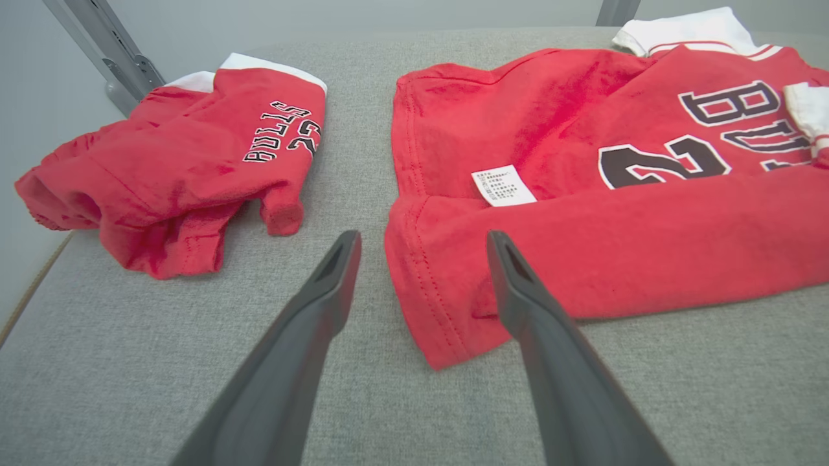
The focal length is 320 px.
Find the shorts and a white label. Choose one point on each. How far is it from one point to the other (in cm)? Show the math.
Shorts: at (175, 168), depth ~ 16.7 cm
White label: at (504, 185), depth ~ 17.7 cm
Gap across the image ~ 17.9 cm
Depth gap = 17.7 - 16.7 = 1.0 cm
Total distance = sqrt(gap across the image**2 + depth gap**2) = sqrt(17.9**2 + 1.0**2) = 17.9 cm
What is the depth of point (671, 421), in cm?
13.2
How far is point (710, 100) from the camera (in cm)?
21.1
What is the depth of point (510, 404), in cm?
13.9
